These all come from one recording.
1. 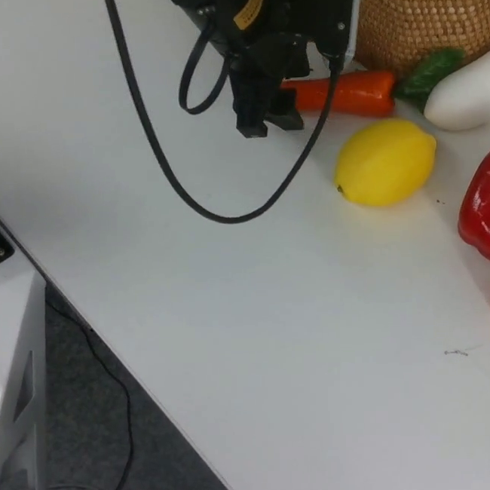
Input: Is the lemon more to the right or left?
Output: right
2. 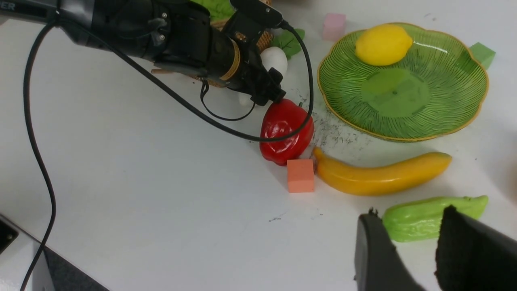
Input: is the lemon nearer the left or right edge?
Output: right
